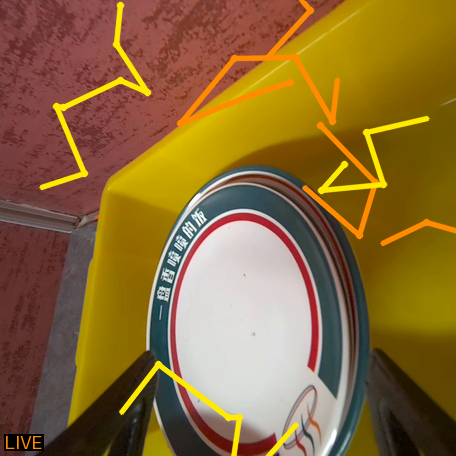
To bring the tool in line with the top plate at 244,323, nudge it left.
